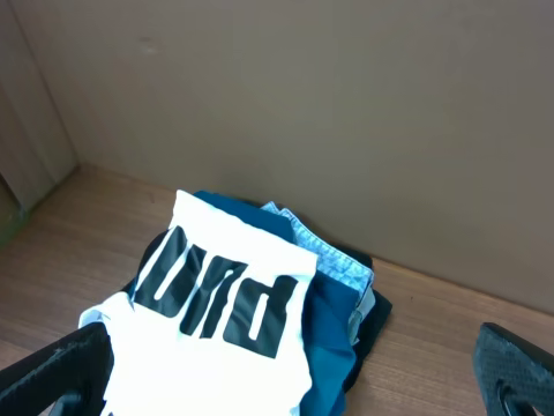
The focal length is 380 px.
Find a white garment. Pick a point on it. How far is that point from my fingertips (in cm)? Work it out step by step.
Where the fingertips would meet: pixel (291, 341), depth ~ 9.5 cm
White garment: pixel (181, 374), depth ~ 31.4 cm
Forward = object depth - fingertip depth = 31.4 - 9.5 = 21.9 cm
Right of the fingertips ~ -9.5 cm
Down from the fingertips ~ 10.6 cm
Distance = sqrt(forward**2 + right**2 + down**2) = sqrt(21.9**2 + (-9.5)**2 + 10.6**2) = 26.1 cm
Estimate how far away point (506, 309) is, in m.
0.52
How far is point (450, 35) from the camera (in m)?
0.30
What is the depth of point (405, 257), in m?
0.53
